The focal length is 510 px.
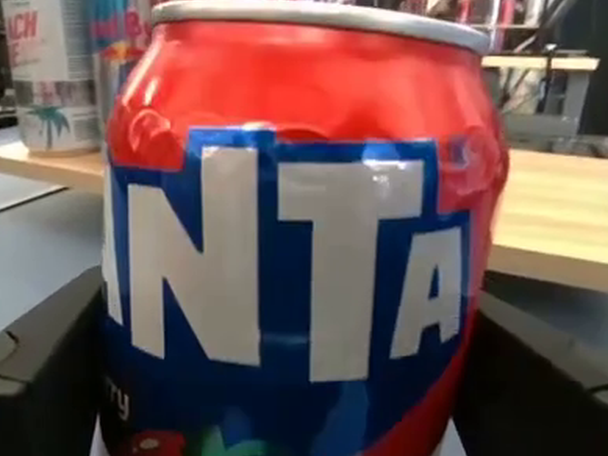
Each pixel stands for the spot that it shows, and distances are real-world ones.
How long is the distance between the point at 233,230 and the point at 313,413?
0.093 feet

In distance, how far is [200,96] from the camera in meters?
0.064

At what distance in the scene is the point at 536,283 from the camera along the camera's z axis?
27.4 centimetres

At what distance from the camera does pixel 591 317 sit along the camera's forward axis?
0.242m

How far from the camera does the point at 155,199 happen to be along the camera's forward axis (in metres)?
0.065

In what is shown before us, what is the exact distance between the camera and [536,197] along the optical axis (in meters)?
0.271

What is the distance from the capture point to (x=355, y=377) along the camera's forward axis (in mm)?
72

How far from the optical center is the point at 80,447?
7.9 centimetres

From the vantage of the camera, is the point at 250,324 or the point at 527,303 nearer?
the point at 250,324

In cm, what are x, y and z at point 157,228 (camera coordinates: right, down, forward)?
(-2.0, 0.0, 6.6)

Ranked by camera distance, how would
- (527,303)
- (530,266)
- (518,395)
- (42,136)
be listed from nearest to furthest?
(518,395) < (530,266) < (527,303) < (42,136)

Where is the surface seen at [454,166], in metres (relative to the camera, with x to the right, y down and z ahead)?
(0.019, -0.008, 0.070)

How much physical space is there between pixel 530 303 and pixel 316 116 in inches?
8.81

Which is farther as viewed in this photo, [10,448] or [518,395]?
[518,395]

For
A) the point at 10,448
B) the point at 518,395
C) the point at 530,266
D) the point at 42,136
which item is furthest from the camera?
the point at 42,136

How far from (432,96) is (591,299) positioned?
0.228m

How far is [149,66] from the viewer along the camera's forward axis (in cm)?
7.0

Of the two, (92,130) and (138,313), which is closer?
(138,313)

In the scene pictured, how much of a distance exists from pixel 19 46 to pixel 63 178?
0.089 meters

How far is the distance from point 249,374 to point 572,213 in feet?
0.721

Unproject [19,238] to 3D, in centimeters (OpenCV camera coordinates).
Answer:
(-18.8, 0.7, 31.1)

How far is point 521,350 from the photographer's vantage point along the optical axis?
0.264 ft

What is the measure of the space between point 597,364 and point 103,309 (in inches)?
2.90
